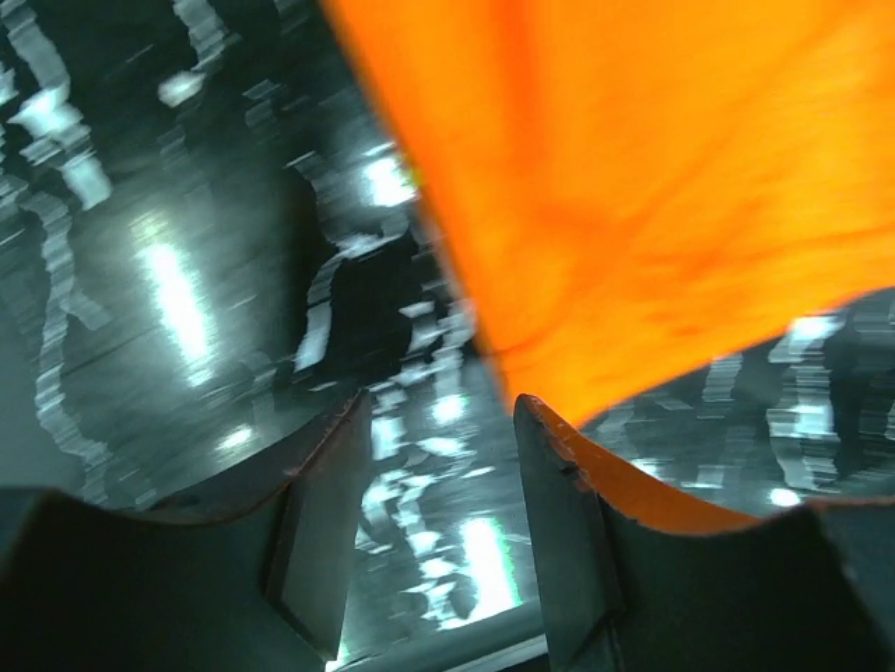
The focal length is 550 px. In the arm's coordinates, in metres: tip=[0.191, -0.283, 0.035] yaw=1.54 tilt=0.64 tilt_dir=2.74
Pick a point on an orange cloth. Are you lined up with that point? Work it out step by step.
Orange cloth: at (660, 175)
Spot straight below the gripper: (422, 380)
Error right in the image ≈ 0.070 m
Error up in the image ≈ 0.063 m
Image right, in the arm's axes = (cos(yaw), sin(yaw)) = (cos(1.54), sin(1.54)) = (0.031, 1.000)
Image up, in the arm's axes = (-sin(yaw), cos(yaw)) = (-1.000, 0.031)
Move = error right * image right + error up * image up = 0.070 * (0.031, 1.000) + 0.063 * (-1.000, 0.031) = (-0.061, 0.072) m
Target = tip + move = (0.191, -0.283) + (-0.061, 0.072) = (0.130, -0.211) m
Length of the move = sqrt((-0.061)^2 + 0.072^2) = 0.094 m
Lined up (within 0.02 m)? 0.094 >= 0.02, so no
